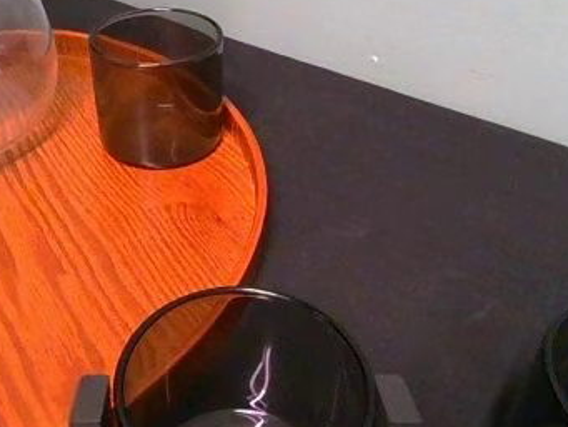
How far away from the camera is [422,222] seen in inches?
12.28

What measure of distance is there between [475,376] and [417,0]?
0.768ft

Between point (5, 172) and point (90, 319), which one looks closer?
point (90, 319)

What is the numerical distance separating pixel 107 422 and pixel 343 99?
28.1cm

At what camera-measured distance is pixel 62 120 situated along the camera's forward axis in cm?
36.1

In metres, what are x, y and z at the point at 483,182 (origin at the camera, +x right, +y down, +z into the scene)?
(0.100, -0.016, 0.341)

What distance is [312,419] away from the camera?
199 mm

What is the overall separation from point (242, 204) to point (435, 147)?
4.69 inches

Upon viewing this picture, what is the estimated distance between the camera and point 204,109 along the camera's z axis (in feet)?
1.055

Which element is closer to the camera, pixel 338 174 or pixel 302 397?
pixel 302 397

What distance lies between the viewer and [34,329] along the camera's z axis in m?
0.243

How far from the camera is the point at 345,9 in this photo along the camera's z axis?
0.419 metres

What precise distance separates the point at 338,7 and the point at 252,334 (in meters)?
0.281

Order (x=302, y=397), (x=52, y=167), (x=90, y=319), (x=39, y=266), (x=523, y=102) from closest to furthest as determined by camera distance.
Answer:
(x=302, y=397) < (x=90, y=319) < (x=39, y=266) < (x=52, y=167) < (x=523, y=102)

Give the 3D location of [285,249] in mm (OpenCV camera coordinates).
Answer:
(0, 16, 291)

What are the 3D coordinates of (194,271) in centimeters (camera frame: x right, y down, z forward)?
(-3.8, 2.4, 27.3)

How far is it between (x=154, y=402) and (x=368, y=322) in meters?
0.102

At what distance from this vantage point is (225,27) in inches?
18.90

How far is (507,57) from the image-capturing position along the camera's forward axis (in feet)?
1.238

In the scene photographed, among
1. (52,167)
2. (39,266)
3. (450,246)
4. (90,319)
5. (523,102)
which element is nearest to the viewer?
(90,319)

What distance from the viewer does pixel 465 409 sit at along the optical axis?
0.232 metres

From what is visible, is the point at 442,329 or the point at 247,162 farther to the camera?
the point at 247,162

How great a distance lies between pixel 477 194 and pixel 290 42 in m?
0.186
